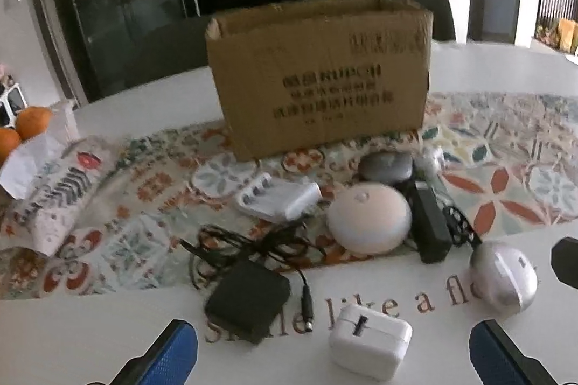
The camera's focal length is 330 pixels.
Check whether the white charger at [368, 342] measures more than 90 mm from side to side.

No.

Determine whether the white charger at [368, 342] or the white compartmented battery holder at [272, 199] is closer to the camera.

The white charger.

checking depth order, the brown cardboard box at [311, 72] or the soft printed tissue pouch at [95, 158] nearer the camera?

The brown cardboard box.

